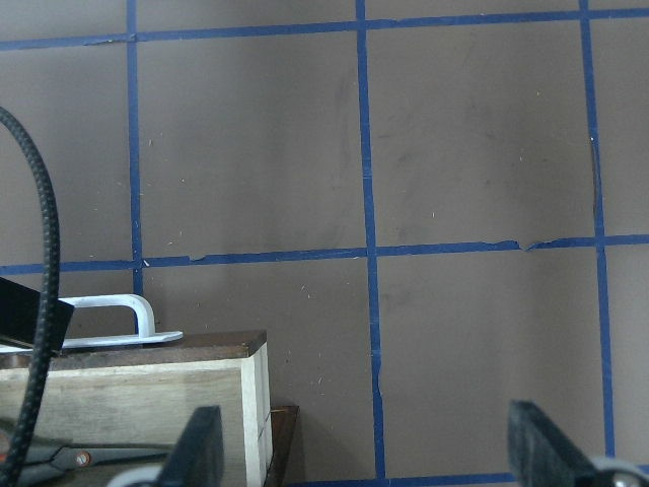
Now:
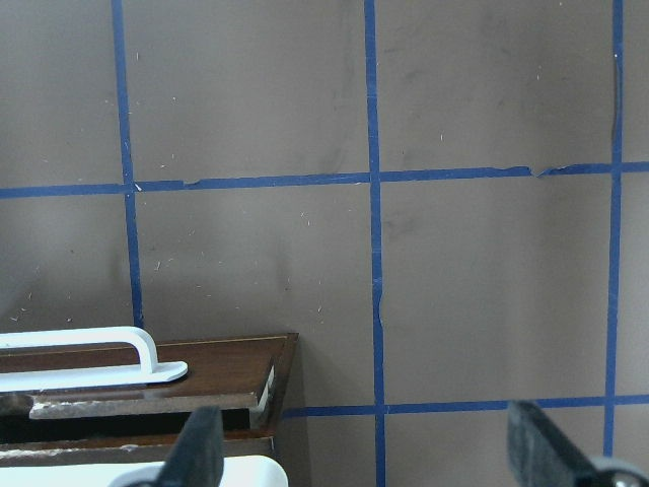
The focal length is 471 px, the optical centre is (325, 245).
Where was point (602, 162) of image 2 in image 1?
[586, 236]
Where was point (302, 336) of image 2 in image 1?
[303, 409]
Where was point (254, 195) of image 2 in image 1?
[256, 270]
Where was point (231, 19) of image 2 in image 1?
[237, 110]
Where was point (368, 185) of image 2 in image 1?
[365, 259]
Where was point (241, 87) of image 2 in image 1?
[246, 170]
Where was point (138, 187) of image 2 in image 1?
[146, 263]
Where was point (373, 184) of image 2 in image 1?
[370, 258]
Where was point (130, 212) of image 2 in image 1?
[137, 287]
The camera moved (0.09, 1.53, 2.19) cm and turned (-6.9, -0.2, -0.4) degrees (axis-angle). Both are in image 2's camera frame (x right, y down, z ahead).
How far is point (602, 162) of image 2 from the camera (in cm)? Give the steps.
In image 1: (586, 236)
Lens distortion: small
Corrected for the turn = (586, 236) rotated by (6.9, 0.2, 0.4) degrees = (591, 181)
Disparity in y = 181 - 162 = 19 px
Pixels from centre = 181 - 245 = -64 px
Depth = (focal length · move down - pixels from centre · move ahead) / disparity = (471 · 1.53 - (-64) · 2.19) / 19 = (720.63 - (-140.16)) / 19 = 860.79 / 19 = 45.3 cm
